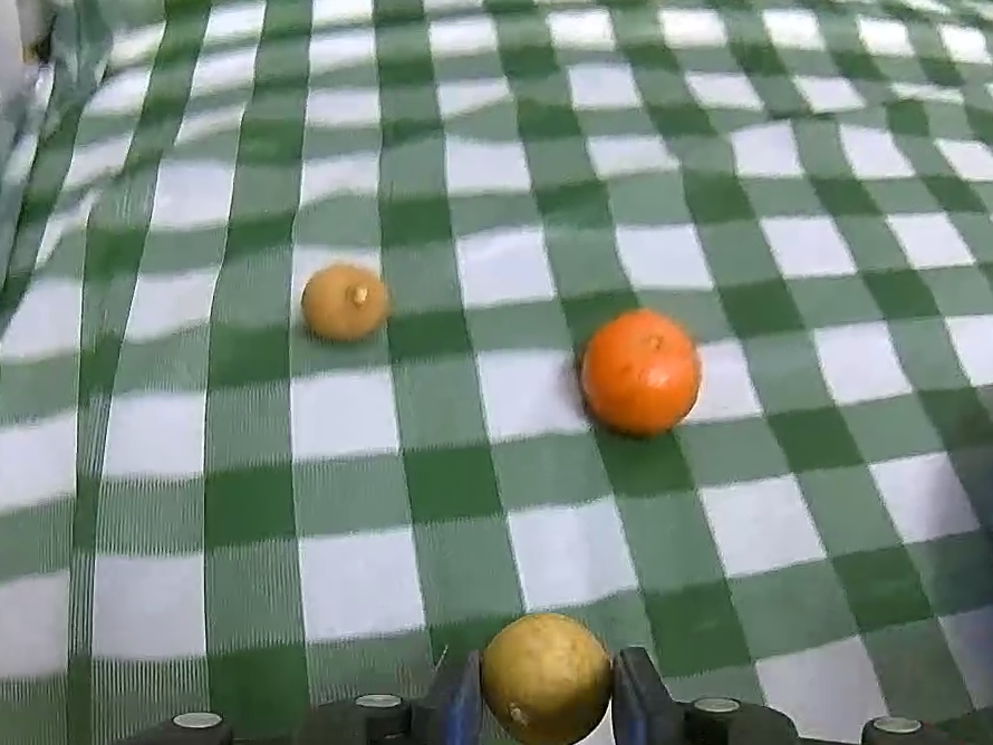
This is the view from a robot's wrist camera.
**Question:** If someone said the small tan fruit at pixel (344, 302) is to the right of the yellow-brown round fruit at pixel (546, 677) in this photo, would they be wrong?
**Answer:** yes

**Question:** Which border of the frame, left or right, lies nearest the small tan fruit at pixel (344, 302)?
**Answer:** left

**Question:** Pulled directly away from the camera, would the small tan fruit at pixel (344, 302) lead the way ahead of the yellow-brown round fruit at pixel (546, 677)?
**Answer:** yes

